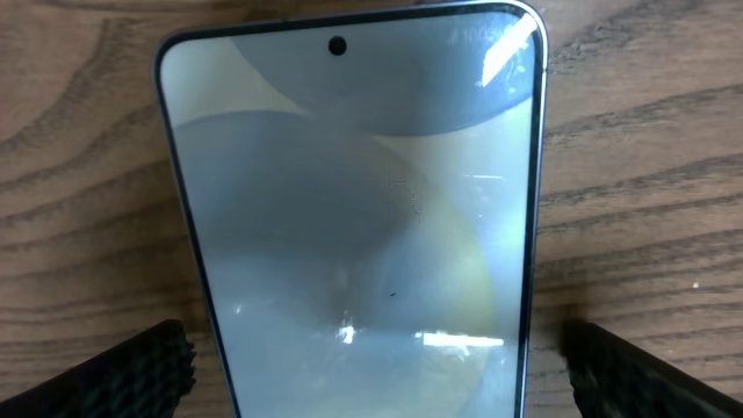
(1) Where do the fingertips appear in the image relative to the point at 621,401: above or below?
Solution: The fingertips appear above the point at 621,401 in the image.
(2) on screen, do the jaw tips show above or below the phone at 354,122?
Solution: In the 2D image, the jaw tips are below the phone at 354,122.
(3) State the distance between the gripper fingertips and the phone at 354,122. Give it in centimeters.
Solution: Close to 5.5cm.
